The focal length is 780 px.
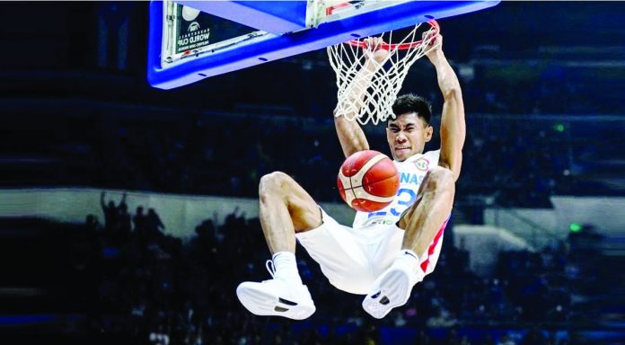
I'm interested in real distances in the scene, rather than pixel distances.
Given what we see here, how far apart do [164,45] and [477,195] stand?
7175mm

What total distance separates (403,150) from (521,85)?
7265mm

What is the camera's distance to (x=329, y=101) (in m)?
11.6

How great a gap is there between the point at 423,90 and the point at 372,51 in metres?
6.47

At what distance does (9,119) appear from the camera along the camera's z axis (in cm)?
986

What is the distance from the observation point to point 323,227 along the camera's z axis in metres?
4.64

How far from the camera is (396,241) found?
454cm

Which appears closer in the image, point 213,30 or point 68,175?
point 213,30

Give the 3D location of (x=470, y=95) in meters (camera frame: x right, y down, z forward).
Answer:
(2.39, -1.17, 11.80)

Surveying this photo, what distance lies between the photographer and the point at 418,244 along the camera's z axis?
417 cm

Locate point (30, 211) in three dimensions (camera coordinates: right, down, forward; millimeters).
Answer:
(-3591, 498, 9914)

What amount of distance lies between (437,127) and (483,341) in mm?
3119

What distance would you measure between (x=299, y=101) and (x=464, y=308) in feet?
12.7

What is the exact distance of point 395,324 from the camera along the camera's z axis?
1043 cm

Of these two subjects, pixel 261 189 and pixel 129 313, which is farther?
pixel 129 313

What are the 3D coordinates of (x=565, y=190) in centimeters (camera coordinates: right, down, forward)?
(372, 27, 1143)

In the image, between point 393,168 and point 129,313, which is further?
point 129,313

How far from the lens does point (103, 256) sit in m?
10.4

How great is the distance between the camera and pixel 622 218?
447 inches

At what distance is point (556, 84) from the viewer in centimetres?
1184

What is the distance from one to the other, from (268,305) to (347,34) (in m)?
1.53
